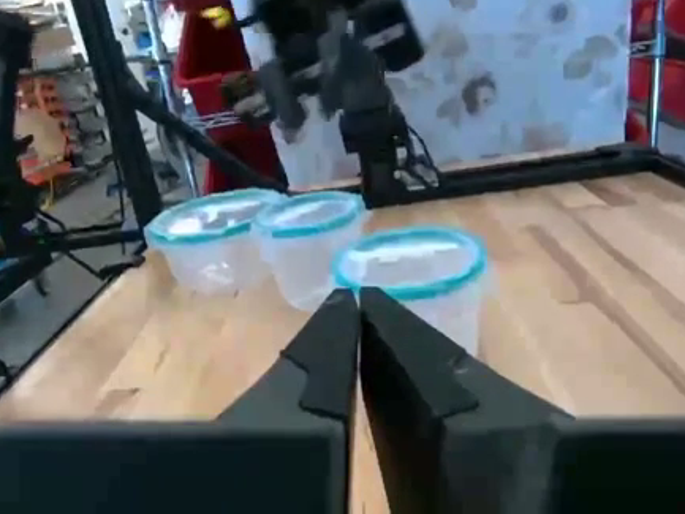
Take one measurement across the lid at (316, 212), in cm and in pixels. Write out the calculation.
Actual span ≈ 10.3 cm
Edges: (258, 227), (362, 201)
Apparent span = √((362 − 258)² + (227 − 201)²) = 107 px
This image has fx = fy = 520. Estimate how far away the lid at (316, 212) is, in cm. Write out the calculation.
Distance = focal length × actual span ÷ apparent span = 520 × 10.3 ÷ 107 = 50.1 cm
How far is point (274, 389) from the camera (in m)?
0.065
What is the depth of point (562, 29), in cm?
86.6
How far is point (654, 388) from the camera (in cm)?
30.9
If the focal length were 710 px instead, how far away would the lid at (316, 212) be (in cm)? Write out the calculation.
Distance = focal length × actual span ÷ apparent span = 710 × 10.3 ÷ 107 = 68.3 cm
